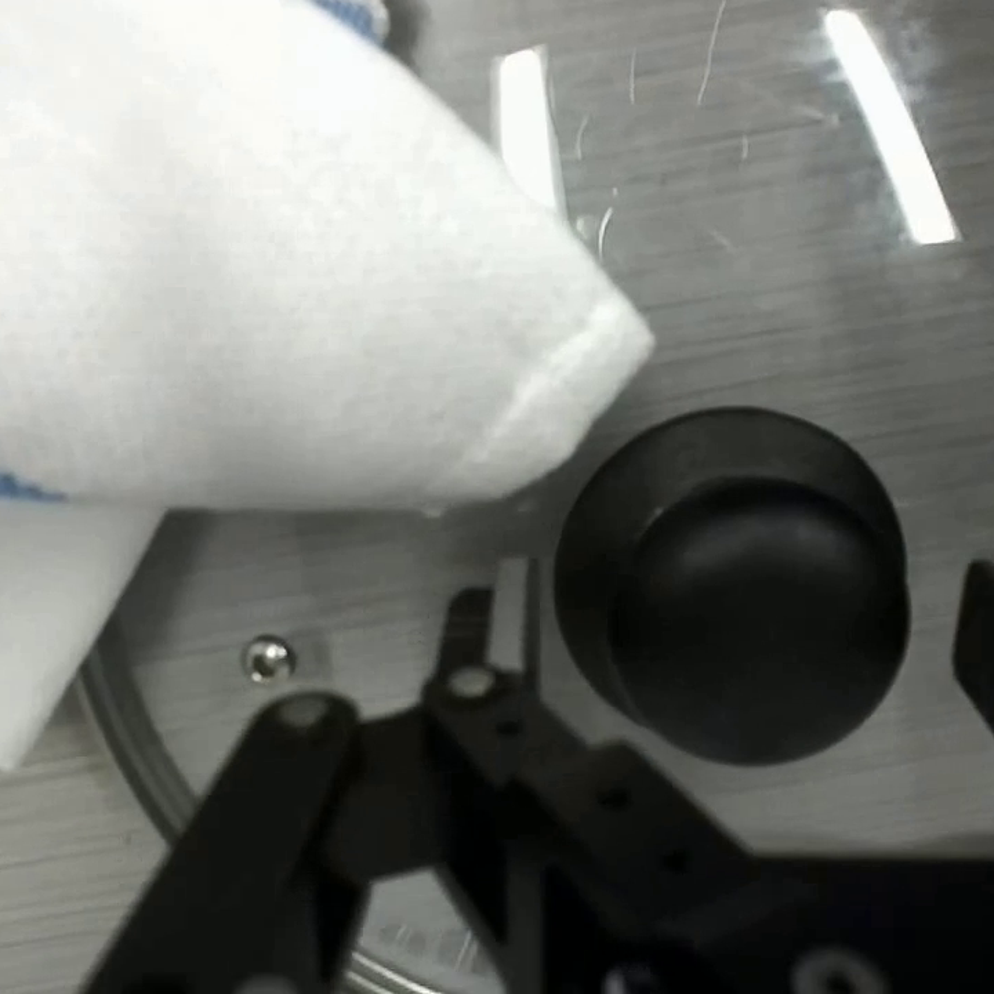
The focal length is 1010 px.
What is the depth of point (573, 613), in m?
0.15
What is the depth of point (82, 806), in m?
0.21
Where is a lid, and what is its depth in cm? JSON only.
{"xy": [939, 211], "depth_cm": 18.6}
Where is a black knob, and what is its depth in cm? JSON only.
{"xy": [731, 554], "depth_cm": 13.4}
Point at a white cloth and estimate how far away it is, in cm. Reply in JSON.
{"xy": [123, 267], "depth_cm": 10.3}
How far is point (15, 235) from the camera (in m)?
0.10
